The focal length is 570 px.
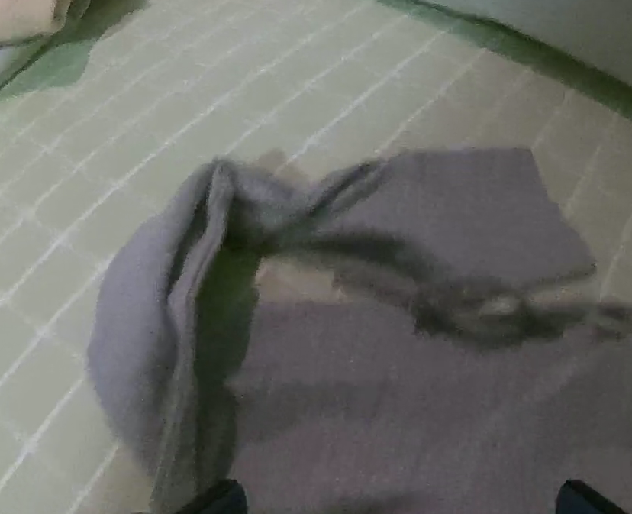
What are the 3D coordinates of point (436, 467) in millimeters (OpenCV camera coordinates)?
(48, 85, 216)

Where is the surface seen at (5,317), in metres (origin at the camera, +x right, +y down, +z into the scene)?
(-0.167, 0.025, 0.270)

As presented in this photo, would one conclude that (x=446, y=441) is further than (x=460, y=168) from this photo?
No

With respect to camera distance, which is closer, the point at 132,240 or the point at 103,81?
the point at 132,240

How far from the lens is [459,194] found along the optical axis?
1.031 feet

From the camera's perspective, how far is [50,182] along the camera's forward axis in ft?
1.067

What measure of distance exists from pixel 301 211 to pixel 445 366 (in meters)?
0.109

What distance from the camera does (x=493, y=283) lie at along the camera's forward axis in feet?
0.899

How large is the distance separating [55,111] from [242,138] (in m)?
0.149

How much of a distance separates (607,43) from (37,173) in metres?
0.391

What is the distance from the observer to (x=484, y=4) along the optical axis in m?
0.392

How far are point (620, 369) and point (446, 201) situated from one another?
0.433 feet

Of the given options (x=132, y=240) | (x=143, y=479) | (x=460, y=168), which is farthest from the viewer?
(x=460, y=168)

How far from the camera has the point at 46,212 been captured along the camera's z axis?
310 mm

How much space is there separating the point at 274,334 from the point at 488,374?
0.324 feet

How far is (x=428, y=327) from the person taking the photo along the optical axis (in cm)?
25.8

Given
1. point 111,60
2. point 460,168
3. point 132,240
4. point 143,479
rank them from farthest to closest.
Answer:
1. point 111,60
2. point 460,168
3. point 132,240
4. point 143,479

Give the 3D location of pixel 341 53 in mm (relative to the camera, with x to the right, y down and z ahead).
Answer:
(14, -149, 399)

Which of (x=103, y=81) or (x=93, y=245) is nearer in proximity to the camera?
(x=93, y=245)

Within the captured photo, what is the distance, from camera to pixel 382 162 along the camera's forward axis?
0.325 m

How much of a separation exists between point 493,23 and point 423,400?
339 mm

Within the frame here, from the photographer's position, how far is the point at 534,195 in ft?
1.037

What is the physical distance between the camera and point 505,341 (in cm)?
25.1
